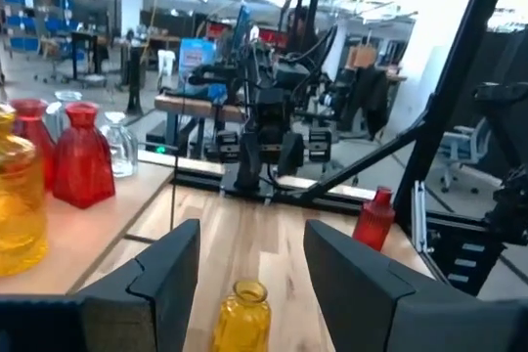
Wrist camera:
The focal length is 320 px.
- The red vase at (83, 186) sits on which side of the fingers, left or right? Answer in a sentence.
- For the red vase at (83, 186), it's left.
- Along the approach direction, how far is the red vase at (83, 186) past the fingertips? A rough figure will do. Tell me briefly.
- Around 232mm forward.
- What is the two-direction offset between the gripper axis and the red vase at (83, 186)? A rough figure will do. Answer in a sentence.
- Move the gripper 173mm left and 73mm down.
